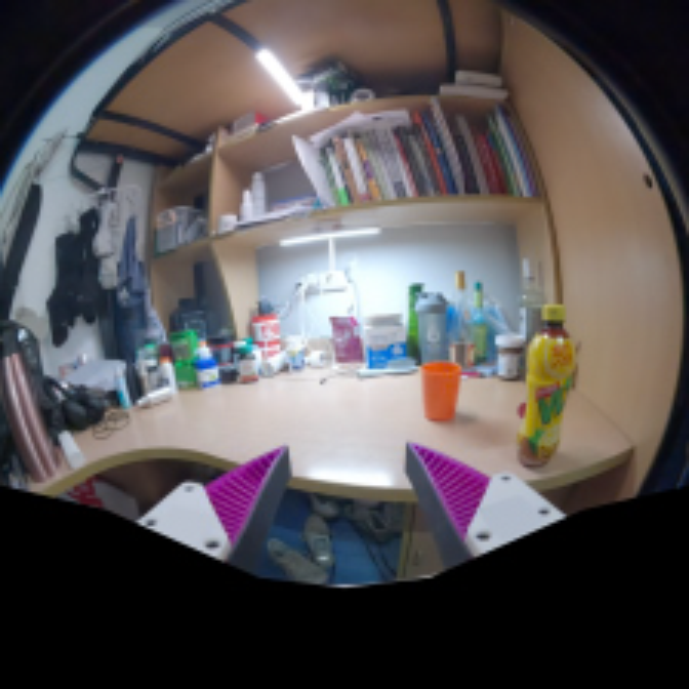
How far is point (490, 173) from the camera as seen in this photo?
55.7 cm

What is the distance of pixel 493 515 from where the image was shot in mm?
65

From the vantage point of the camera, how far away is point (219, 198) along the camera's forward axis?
738mm

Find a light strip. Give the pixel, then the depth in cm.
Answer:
(330, 235), 74.9 cm

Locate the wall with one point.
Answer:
(38,275)

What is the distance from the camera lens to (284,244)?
1.067 meters

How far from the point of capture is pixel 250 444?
0.414 metres

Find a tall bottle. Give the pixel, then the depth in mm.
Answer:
(549, 382), 236 mm

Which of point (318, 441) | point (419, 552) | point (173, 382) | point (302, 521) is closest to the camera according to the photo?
point (318, 441)

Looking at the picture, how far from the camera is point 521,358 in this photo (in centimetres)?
62.1

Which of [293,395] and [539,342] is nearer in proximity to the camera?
[539,342]

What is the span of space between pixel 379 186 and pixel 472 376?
57.5 cm

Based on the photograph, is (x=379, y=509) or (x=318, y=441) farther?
(x=379, y=509)

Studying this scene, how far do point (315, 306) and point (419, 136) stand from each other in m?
0.760

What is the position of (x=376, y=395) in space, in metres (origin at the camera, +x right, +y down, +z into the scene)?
(0.071, 0.121, 0.615)

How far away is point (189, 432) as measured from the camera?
442 mm

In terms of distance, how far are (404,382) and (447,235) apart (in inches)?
23.76

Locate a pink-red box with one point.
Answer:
[346,336]

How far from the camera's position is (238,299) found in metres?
0.892

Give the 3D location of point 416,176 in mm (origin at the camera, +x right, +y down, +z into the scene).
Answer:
(191, -451, 610)

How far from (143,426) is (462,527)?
63.3 cm
